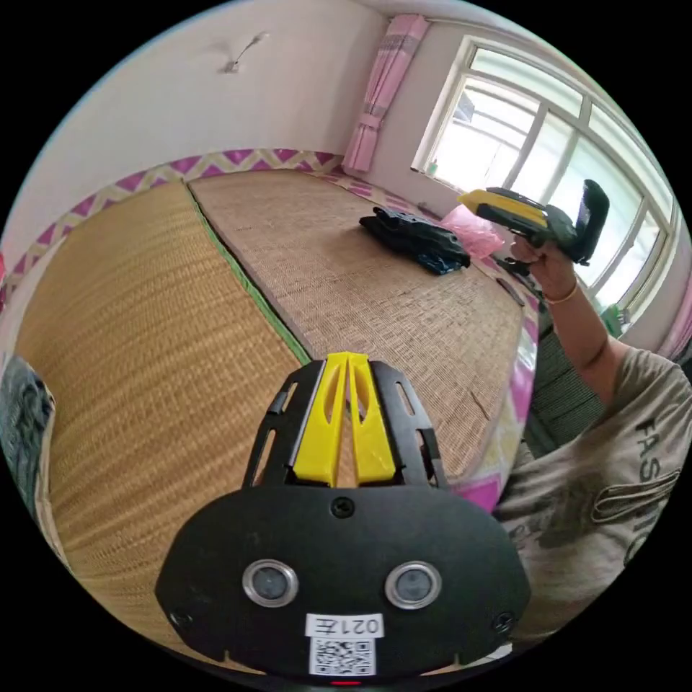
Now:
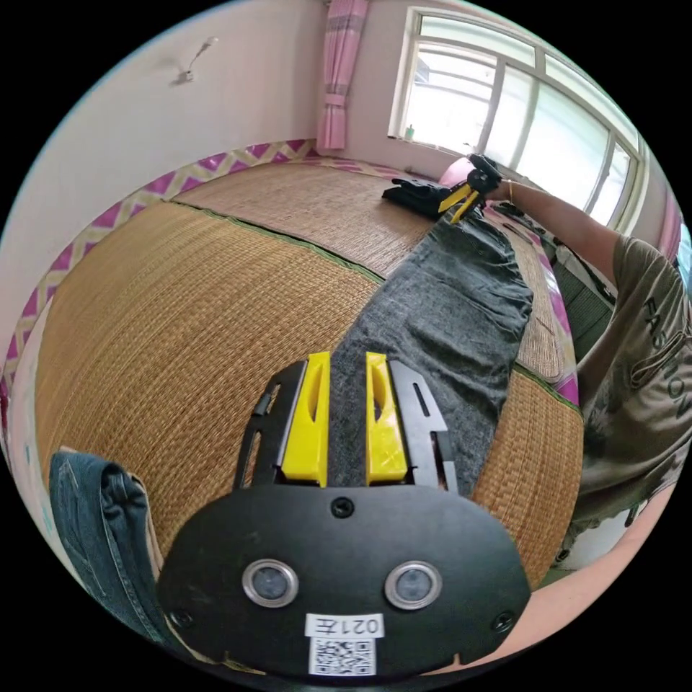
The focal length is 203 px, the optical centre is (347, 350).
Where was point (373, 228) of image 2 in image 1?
[314, 253]
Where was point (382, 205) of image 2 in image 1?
[351, 232]
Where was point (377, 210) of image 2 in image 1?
[341, 236]
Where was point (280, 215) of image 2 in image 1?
[243, 225]
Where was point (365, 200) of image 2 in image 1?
[338, 225]
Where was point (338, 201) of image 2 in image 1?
[309, 220]
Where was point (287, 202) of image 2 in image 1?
[262, 213]
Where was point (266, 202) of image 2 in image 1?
[246, 208]
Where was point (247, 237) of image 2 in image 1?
[198, 241]
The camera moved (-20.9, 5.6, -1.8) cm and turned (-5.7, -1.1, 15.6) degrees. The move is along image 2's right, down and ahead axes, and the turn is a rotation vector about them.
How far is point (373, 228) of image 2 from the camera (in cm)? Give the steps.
In image 1: (314, 253)
Lens distortion: too large to triangulate
Depth ≈ 46.9 cm
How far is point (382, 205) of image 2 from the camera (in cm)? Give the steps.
In image 1: (351, 232)
Lens distortion: too large to triangulate
Depth ≈ 59.0 cm
